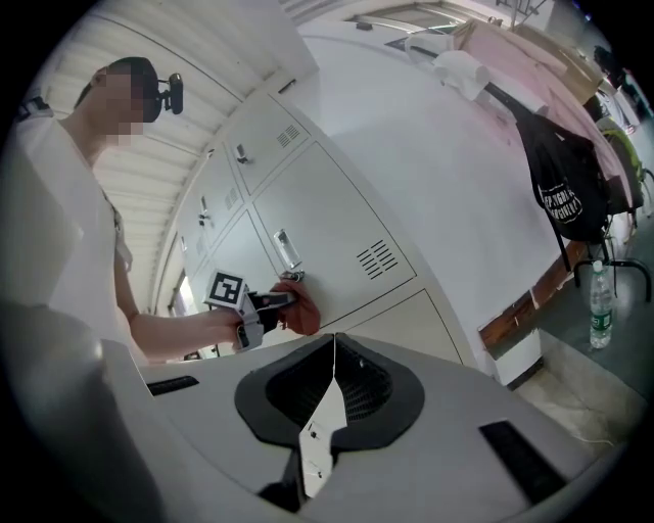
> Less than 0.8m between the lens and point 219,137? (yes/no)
No
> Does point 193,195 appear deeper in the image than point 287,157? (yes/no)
Yes
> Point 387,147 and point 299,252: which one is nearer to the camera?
point 299,252
